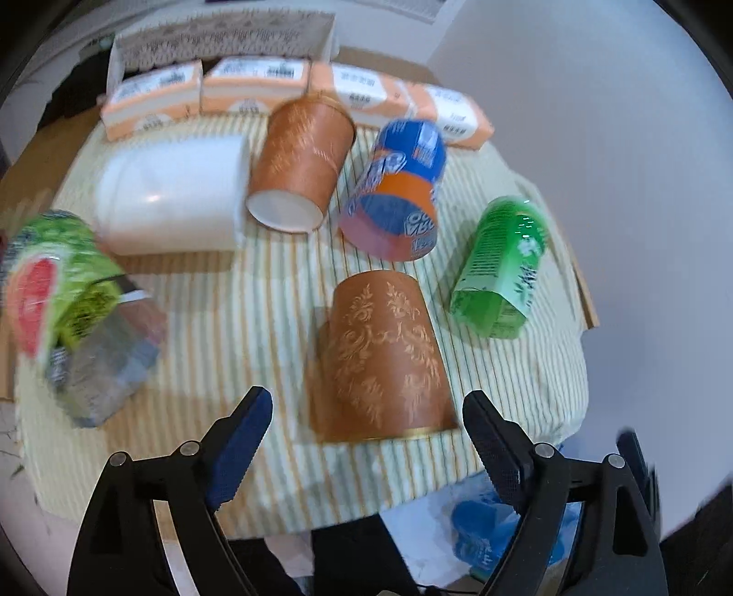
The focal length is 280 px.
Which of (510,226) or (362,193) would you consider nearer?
(362,193)

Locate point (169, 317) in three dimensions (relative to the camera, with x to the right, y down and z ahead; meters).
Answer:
(-0.128, 0.003, 0.148)

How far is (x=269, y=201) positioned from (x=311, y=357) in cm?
10.1

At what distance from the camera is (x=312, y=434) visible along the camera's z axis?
0.514ft

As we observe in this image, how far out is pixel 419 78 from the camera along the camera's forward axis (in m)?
1.082

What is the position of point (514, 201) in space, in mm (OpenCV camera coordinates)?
(127, -96, 209)

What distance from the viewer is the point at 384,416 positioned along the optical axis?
0.109 meters

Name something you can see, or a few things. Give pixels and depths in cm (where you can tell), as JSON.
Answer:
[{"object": "watermelon-print cup", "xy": [69, 303]}, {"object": "white cup", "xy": [170, 197], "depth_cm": 10.9}, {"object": "green cup", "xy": [504, 266], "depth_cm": 17.8}, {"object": "blue-orange cup", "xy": [399, 193], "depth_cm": 15.7}, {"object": "striped tablecloth", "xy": [229, 321], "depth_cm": 16.2}]

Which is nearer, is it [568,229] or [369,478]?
[369,478]

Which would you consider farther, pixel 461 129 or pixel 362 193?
pixel 461 129

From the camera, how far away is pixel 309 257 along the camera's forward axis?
19.5 cm

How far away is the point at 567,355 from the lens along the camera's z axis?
9.74 inches

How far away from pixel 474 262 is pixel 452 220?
0.265 ft

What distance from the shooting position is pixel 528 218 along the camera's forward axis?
19.9 centimetres

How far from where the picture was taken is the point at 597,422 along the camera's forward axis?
60.2cm

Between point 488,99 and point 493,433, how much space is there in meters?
1.337

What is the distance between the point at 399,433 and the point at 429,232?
0.399 ft

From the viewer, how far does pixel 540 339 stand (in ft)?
0.783
